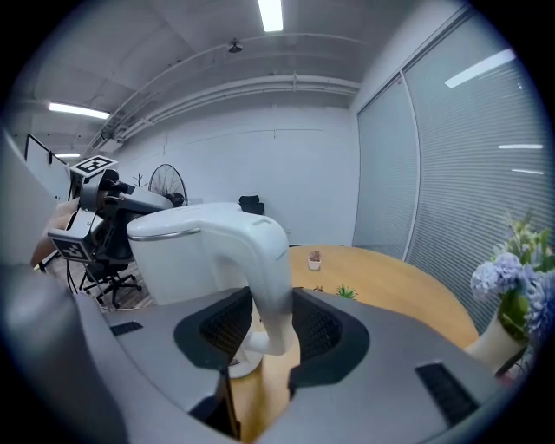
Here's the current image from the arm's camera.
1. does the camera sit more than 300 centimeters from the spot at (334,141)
No.
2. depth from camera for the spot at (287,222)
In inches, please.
I'd estimate 90.6 inches.
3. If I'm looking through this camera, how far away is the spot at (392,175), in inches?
43.1 inches from the camera.
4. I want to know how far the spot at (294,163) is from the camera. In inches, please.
Maybe 81.2 inches.
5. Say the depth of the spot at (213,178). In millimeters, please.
Close to 2239 millimeters.
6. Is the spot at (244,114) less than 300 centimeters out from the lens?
Yes.
